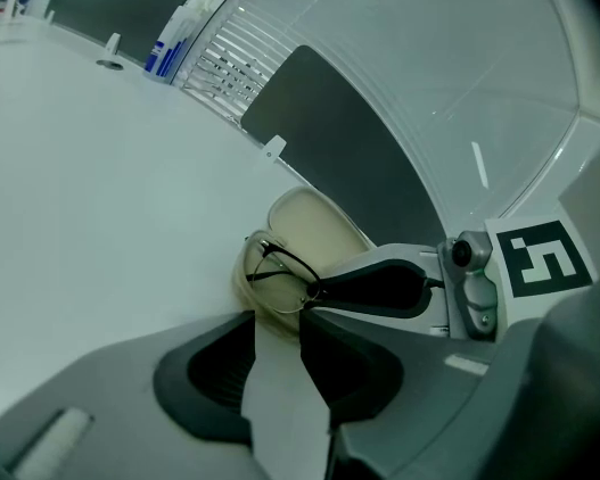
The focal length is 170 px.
[INFO] camera-nearest of the spot at (369,271) and the spot at (298,179): The spot at (369,271)
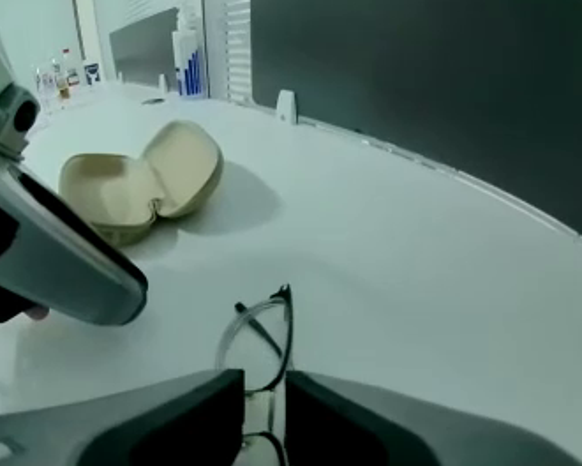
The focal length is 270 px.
[INFO] camera-nearest of the spot at (454,239) and the spot at (115,376): The spot at (115,376)
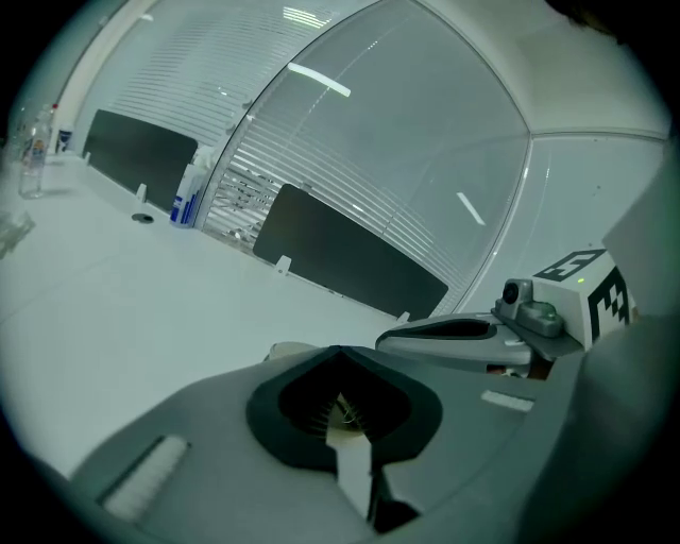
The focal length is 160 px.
[INFO] camera-nearest of the spot at (424,159) and the spot at (231,275): The spot at (231,275)
